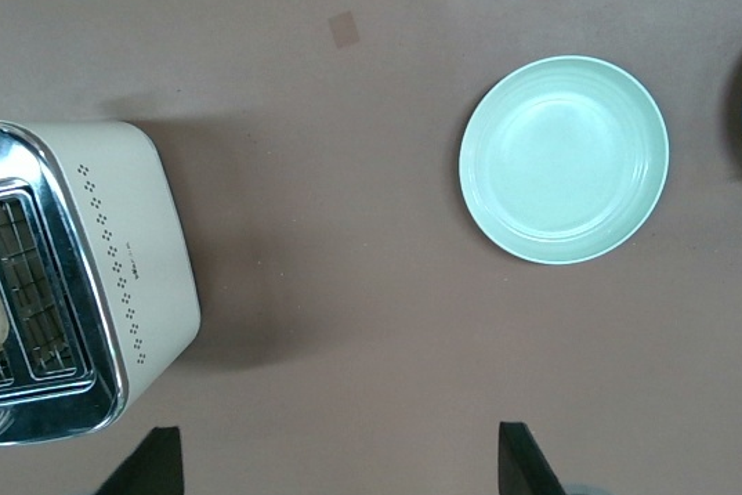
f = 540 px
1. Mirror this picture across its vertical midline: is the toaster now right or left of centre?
Right.
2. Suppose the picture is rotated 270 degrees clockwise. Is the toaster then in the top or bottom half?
Bottom.
